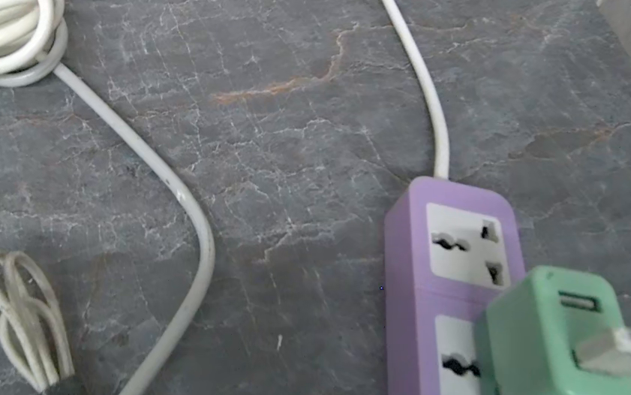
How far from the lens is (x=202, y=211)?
9.28 inches

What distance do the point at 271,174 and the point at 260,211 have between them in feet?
0.074

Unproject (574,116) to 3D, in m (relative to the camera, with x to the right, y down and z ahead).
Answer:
(0.156, -0.049, 0.351)

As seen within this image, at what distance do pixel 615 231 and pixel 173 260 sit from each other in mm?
236

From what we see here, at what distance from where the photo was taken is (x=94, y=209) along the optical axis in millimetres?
231

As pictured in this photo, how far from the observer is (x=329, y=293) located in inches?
9.63

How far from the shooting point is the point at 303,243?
0.254 metres

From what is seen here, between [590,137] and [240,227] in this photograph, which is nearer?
[240,227]

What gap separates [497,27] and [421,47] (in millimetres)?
69

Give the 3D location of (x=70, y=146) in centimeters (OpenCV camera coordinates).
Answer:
(-12.9, -2.4, 24.3)

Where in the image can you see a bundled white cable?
(17, 311)

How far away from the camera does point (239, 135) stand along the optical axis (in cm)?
27.6

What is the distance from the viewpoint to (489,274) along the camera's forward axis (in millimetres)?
236

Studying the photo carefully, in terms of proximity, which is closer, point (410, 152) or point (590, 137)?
point (410, 152)

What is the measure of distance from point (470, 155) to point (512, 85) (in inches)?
2.83

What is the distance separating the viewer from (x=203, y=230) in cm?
22.9

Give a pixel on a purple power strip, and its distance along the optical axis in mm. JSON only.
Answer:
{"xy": [438, 299], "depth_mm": 223}

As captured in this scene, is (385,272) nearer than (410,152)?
Yes

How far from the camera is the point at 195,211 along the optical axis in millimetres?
235
